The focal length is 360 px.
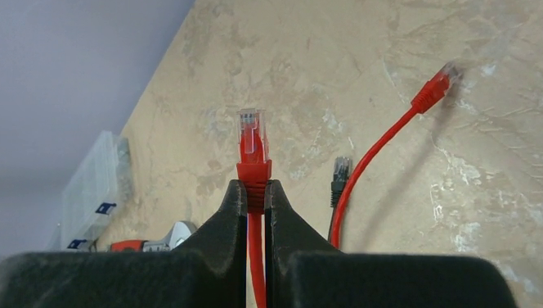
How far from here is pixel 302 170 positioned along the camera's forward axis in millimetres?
338

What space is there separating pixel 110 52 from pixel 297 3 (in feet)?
1.23

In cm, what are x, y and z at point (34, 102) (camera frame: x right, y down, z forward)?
(-41.4, -8.9, 60.0)

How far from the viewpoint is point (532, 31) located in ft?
0.75

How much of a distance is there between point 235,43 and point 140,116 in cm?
25.4

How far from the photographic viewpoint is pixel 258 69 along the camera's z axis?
1.362ft

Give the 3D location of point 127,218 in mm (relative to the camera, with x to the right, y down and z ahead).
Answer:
(-234, 104, 570)

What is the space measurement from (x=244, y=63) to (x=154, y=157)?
0.724 ft

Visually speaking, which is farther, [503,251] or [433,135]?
[433,135]

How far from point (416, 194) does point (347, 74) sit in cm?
12.5

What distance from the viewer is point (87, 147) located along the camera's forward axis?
70.7 cm

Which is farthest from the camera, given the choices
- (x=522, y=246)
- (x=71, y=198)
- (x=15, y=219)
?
(x=15, y=219)

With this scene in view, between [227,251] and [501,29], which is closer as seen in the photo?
[227,251]

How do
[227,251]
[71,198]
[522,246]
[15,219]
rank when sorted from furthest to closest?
1. [15,219]
2. [71,198]
3. [522,246]
4. [227,251]

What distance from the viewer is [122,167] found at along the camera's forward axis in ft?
1.92

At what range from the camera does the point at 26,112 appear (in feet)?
1.99

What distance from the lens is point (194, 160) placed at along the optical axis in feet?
1.54

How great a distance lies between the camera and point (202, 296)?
0.107 ft

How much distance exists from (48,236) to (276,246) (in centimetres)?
91.8

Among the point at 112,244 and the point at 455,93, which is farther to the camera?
the point at 112,244

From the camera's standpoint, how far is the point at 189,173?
47.3cm

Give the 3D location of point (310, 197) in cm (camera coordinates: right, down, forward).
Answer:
(3.5, 3.9, 32.6)

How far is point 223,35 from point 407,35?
0.27 meters
